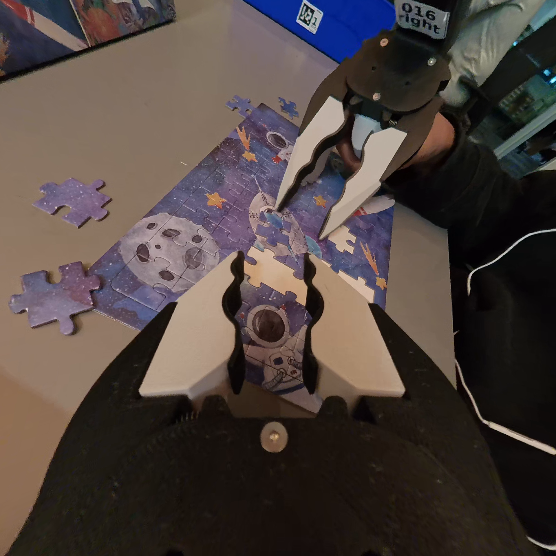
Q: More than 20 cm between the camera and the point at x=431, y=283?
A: Yes
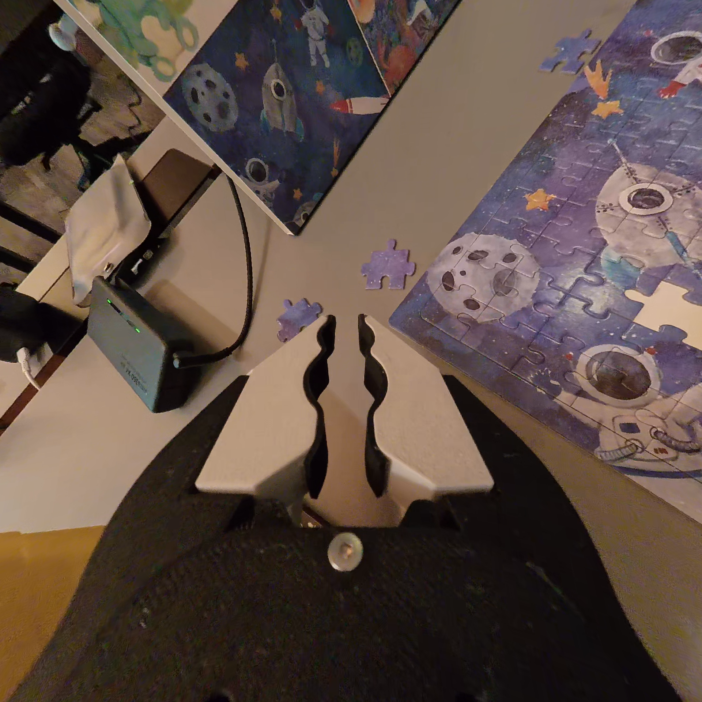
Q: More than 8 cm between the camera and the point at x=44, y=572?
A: Yes
